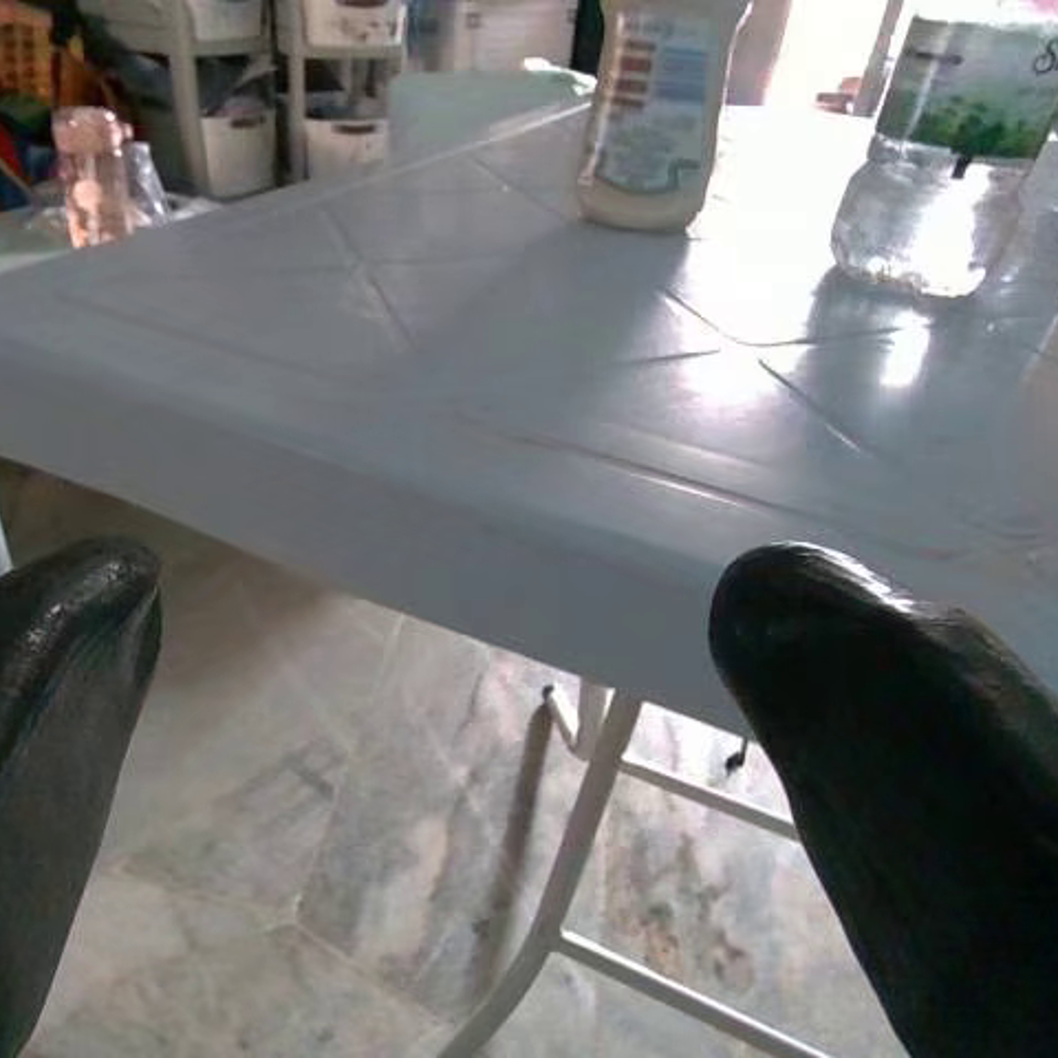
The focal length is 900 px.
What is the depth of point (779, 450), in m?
0.226
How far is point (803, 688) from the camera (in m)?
0.087
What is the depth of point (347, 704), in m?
1.160
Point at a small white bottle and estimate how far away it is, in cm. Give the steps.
Pixel: (651, 137)
Edges: (594, 100), (717, 119)
Apparent size = sqrt((717 - 594)^2 + (119 - 100)^2) = 124 px
Physical size ≈ 5.2 cm
Distance = focal length * physical size / apparent size = 900 * 5.2 / 124 = 37.7 cm
